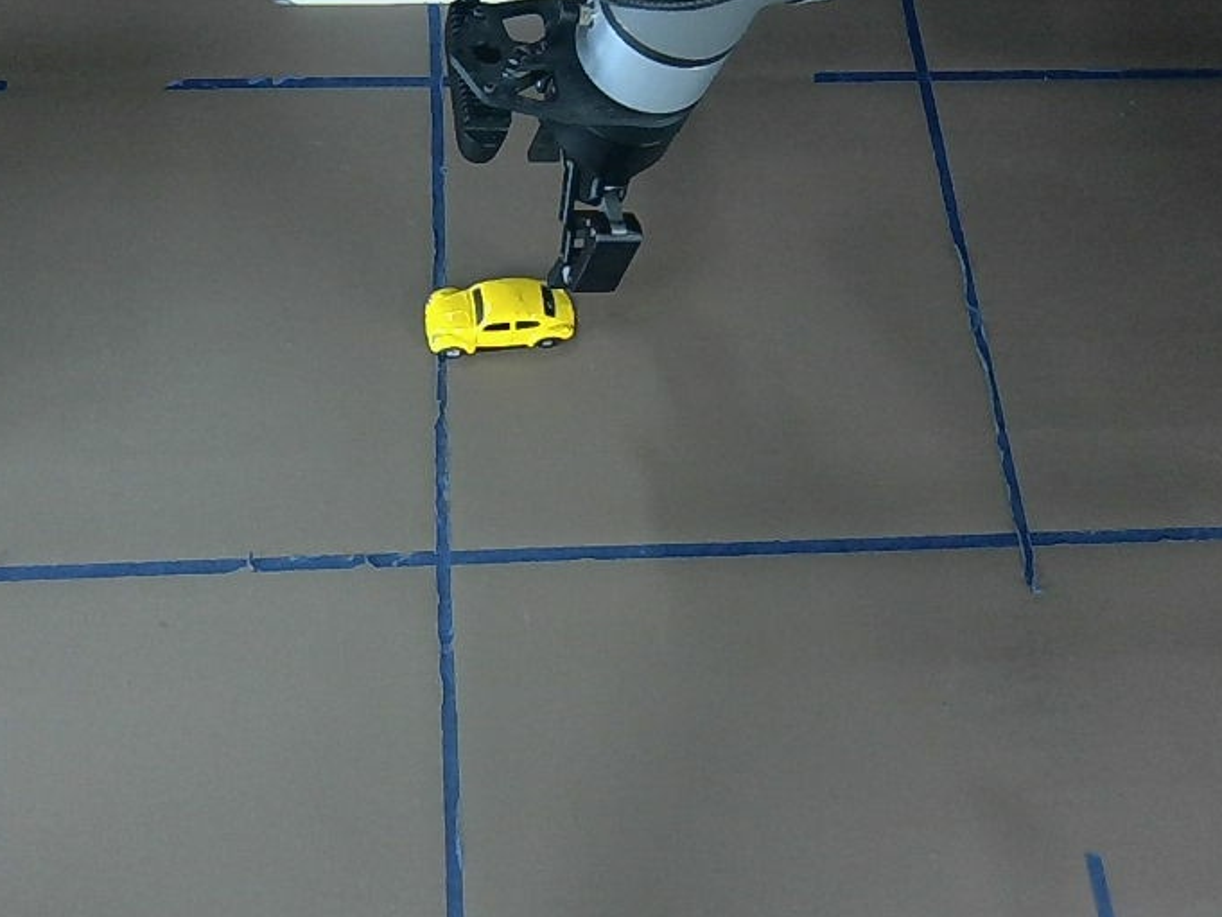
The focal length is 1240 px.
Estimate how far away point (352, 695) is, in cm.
79.1
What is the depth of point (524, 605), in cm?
81.9
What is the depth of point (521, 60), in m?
0.619
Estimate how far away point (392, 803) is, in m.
0.770
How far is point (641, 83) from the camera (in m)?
0.603
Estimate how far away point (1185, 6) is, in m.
1.067
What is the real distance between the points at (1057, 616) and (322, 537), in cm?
50.0
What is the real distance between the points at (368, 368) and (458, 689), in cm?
23.8
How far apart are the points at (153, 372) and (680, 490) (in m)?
0.382
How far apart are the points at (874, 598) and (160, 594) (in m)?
0.477
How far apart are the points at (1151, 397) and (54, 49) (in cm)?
88.6
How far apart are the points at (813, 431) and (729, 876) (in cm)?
30.9
